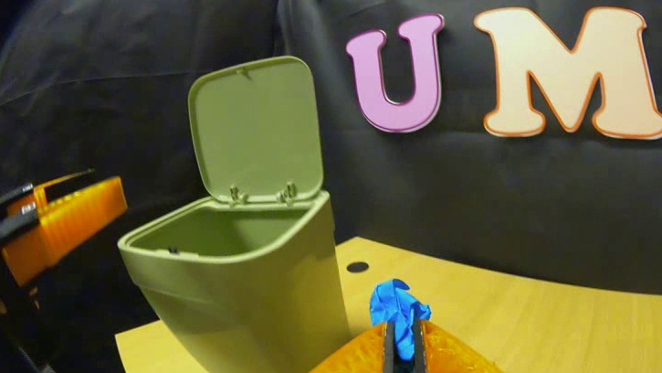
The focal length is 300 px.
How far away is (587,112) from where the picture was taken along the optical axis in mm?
362

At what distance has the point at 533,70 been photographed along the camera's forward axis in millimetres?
421

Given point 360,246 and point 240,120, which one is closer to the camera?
point 240,120

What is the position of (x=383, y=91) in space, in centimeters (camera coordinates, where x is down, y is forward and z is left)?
(-26.5, 69.4, -11.9)

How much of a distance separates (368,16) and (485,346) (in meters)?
0.864

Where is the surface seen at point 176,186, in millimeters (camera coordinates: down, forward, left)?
(-13, 959, 550)

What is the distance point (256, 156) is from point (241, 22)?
842 mm

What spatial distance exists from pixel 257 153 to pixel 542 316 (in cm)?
53.2

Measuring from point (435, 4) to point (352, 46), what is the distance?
0.252 m

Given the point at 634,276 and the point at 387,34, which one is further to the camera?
the point at 387,34

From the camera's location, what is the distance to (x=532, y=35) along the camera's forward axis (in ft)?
1.318

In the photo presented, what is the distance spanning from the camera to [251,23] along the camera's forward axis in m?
0.928

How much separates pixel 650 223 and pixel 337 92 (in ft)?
2.669

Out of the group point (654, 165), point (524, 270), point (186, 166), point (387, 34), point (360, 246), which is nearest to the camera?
point (654, 165)

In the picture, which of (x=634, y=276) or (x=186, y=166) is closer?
(x=634, y=276)

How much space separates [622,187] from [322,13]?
91.8cm

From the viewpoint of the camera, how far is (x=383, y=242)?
0.811 metres

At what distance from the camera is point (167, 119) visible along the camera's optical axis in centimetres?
89.3

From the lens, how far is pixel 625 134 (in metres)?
0.314

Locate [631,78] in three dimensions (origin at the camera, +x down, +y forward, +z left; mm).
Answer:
(-235, 279, -475)

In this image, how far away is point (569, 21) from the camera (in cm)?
33.9

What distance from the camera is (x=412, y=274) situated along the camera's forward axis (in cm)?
59.9

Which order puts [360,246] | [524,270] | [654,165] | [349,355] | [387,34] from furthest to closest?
1. [360,246]
2. [387,34]
3. [524,270]
4. [654,165]
5. [349,355]
